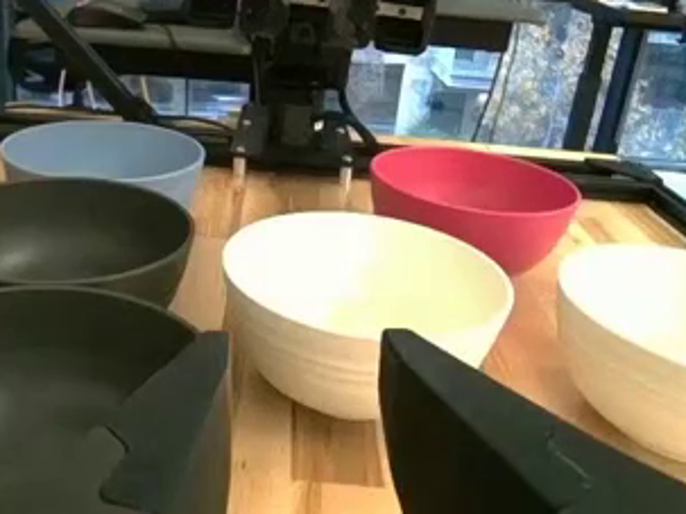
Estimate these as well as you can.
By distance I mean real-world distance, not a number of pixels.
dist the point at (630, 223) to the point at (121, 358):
56.1 cm
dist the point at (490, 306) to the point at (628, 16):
221.4 cm
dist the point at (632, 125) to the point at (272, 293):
325.6 cm
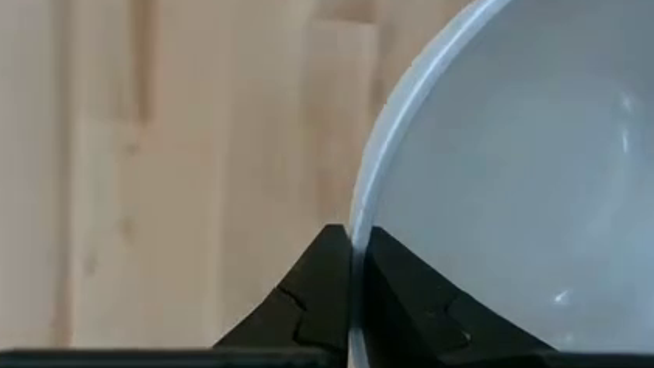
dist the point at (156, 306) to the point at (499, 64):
26.4 cm
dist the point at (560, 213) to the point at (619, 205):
1.8 cm
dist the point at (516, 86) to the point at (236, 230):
22.3 cm
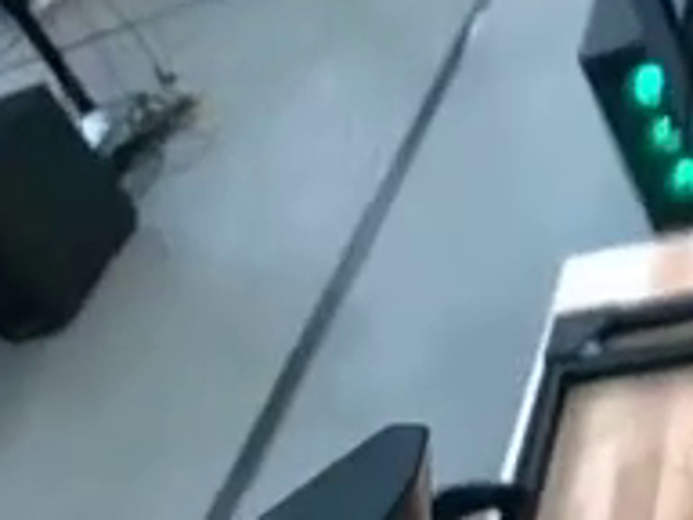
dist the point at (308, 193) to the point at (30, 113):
91.6 cm
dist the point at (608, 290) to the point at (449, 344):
168.1 cm
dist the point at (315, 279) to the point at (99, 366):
70.3 cm
